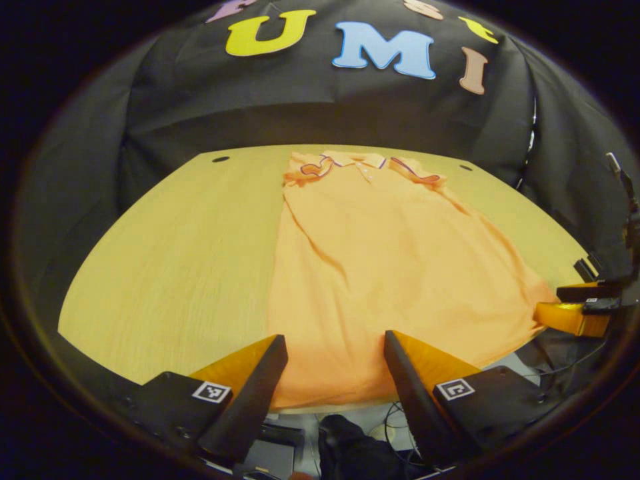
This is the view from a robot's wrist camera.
the counter at (175, 267) to the shirt at (374, 267) dist (metres) = 0.238
viewer distance to the surface at (182, 229) (metres) = 0.276
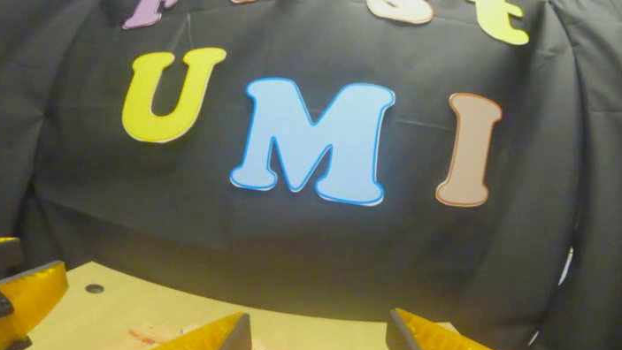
the black cloth wall at (318, 262) to the surface at (251, 227) dist (metres) = 0.179
viewer distance to the black cloth wall at (318, 262) (metres) = 0.627
